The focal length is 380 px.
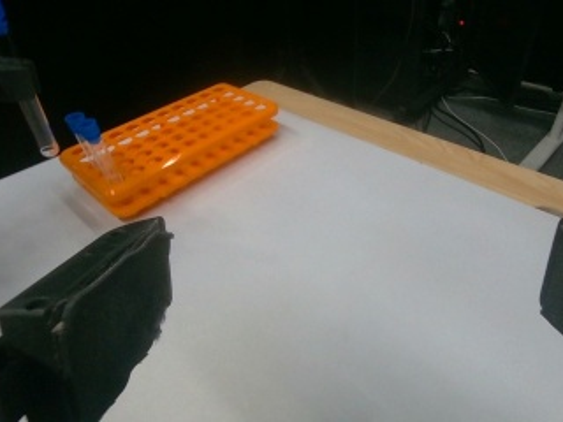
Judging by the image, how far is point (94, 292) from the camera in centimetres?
6.7

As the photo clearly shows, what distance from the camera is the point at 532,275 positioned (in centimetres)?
31.4

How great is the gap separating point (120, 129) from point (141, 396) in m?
0.327

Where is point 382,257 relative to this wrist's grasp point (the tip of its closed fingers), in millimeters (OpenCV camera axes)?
(76, 35, 238)

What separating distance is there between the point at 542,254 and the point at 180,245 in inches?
13.64

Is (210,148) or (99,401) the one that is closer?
(99,401)

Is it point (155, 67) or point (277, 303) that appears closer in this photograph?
point (277, 303)

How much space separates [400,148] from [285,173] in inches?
6.70

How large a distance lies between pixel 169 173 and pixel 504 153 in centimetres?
149.1

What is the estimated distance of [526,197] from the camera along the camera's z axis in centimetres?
41.3

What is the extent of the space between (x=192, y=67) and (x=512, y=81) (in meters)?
1.242

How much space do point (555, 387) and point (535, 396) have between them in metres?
0.016

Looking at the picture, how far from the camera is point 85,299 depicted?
6.5 centimetres

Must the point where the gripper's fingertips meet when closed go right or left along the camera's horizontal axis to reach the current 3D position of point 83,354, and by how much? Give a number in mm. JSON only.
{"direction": "left", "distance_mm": 51}

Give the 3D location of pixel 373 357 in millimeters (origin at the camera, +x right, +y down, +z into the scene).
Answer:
(69, 110, 279)

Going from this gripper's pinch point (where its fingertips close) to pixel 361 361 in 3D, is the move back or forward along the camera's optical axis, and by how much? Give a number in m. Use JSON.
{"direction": "forward", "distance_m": 0.167}

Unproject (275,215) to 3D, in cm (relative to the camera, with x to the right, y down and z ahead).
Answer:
(-0.6, 0.5, 41.0)

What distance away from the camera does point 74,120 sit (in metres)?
0.364

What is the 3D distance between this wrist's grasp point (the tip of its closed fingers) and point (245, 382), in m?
0.208

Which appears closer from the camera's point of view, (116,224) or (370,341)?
(370,341)

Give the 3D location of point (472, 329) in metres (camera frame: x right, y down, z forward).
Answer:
(0.149, 0.093, 0.285)

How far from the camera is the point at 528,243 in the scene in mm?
341

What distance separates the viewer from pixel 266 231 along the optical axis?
15.49 inches

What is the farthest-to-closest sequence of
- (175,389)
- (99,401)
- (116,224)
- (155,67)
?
(155,67), (116,224), (175,389), (99,401)

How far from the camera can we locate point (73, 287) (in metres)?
0.066

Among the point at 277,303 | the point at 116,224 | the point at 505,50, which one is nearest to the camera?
the point at 277,303

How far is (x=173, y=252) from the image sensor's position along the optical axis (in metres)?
0.385
